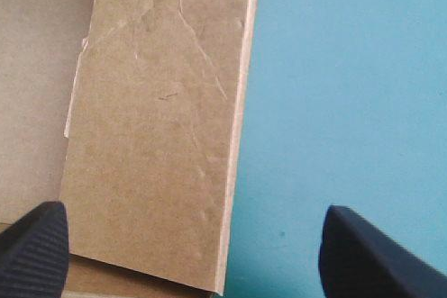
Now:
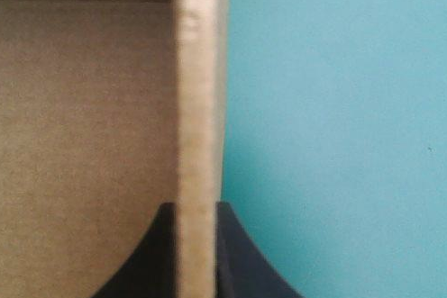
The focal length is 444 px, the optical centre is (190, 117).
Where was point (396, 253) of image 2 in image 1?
[270, 82]
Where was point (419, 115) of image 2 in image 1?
out of view
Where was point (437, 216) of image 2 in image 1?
[311, 53]
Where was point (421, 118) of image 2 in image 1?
out of view
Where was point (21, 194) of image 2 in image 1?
out of view
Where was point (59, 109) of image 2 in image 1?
out of view
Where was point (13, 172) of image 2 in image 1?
out of view
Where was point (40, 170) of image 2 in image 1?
out of view
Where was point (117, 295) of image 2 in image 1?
on the gripper
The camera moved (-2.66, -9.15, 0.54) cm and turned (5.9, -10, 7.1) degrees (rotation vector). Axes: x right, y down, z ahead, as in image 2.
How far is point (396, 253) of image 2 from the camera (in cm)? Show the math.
In image 1: (270, 82)
Lens distortion: small
Corrected for the turn = (270, 82) rotated by (-5.9, 10, -7.1) degrees = (350, 112)
Disparity in y = 112 - 253 = -141 px
Pixels from centre = 112 - 117 = -5 px
Depth = (focal length * move down - pixels from centre * move ahead) / disparity = (444 * (-9.15) - (-5) * 0.54) / (-141) = (-4062.6 - (-2.7)) / (-141) = -4059.9 / (-141) = 28.8 cm
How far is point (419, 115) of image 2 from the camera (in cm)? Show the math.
In image 1: out of view, so can't triangulate
Depth by eye: about 30.4 cm
